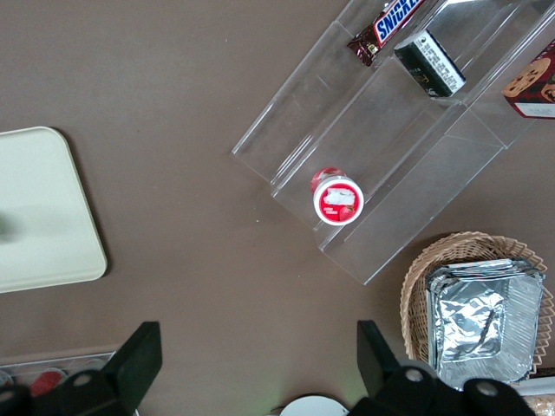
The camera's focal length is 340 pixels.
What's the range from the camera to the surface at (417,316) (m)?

0.563 m

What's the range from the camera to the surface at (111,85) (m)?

0.499 m

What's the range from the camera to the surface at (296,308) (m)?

0.611 m

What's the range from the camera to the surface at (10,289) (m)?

0.602 m

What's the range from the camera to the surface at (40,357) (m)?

0.646 m

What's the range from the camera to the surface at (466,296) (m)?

0.530 m

